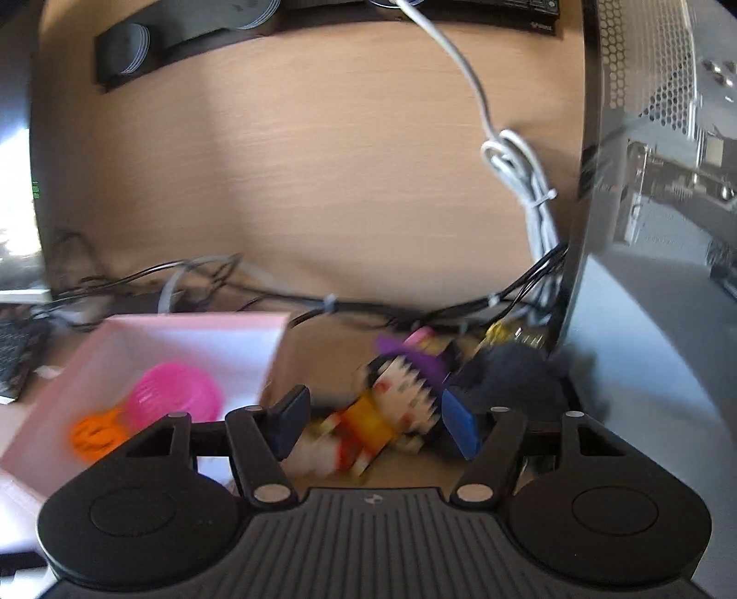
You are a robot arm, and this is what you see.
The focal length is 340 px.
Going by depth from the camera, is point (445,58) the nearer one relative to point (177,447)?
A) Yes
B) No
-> B
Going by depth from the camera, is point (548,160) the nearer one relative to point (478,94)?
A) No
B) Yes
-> A
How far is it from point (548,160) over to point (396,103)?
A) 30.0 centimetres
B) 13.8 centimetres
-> B
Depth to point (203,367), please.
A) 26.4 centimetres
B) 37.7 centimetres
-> A
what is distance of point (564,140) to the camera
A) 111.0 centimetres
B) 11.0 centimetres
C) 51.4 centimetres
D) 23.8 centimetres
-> D
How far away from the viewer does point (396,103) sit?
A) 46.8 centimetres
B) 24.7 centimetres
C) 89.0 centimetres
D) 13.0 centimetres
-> B
